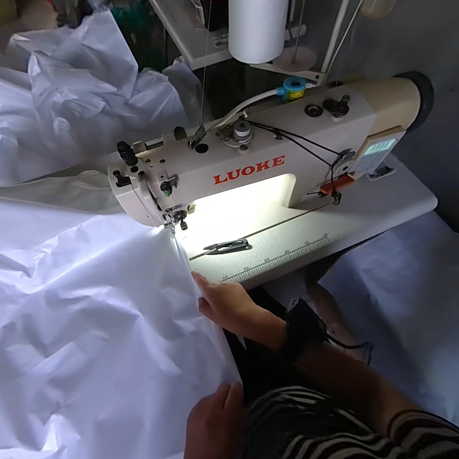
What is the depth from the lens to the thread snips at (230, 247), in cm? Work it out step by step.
Edge pixels: (203, 250), (248, 241)
Actual span across the line of sight ~ 10.5 cm
Span in pixels = sqrt((248 - 203)**2 + (250 - 241)**2) = 46 px
Focal length ~ 210 px
Distance from the camera = focal length * actual span / span in pixels = 210 * 10.5 / 46 = 47.9 cm
